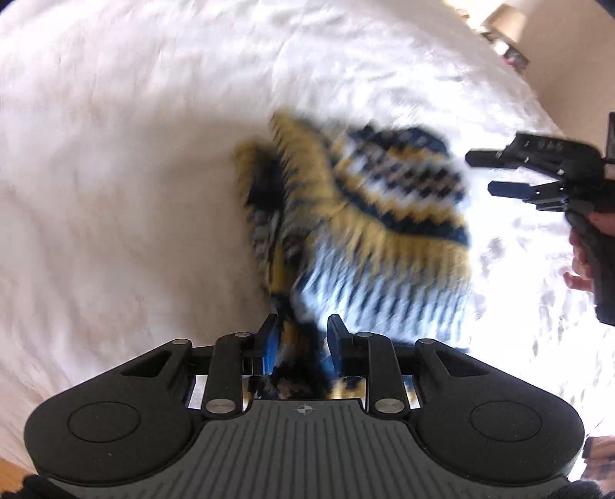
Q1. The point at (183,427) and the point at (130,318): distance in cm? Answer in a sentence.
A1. The actual distance between the point at (183,427) and the point at (130,318) is close to 21.7 cm.

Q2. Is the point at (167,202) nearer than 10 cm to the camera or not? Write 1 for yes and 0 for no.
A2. 0

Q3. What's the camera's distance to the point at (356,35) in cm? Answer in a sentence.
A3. The range from the camera to the point at (356,35) is 50.9 cm.

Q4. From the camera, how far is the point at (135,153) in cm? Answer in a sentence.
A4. Relative to the camera, the point at (135,153) sits at a depth of 23.4 cm.

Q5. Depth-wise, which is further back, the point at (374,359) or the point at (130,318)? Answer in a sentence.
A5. Out of the point at (374,359) and the point at (130,318), the one further from the camera is the point at (130,318).

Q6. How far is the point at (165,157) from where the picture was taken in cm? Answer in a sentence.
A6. From the look of it, the point at (165,157) is 24.3 cm from the camera.

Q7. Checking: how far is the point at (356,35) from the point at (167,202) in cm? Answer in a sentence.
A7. The segment joining the point at (356,35) and the point at (167,202) has a length of 59.7 cm.

